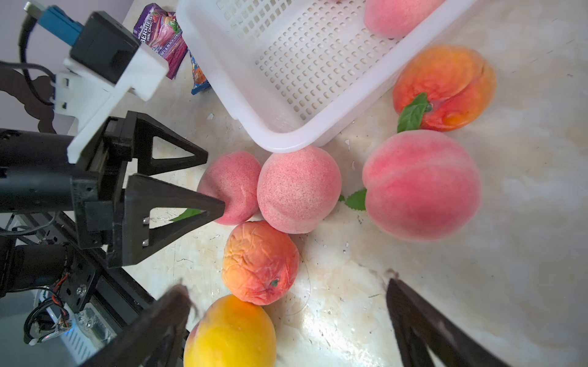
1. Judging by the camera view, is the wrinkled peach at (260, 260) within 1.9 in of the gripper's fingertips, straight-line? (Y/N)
N
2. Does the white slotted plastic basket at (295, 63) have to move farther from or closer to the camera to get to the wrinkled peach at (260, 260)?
closer
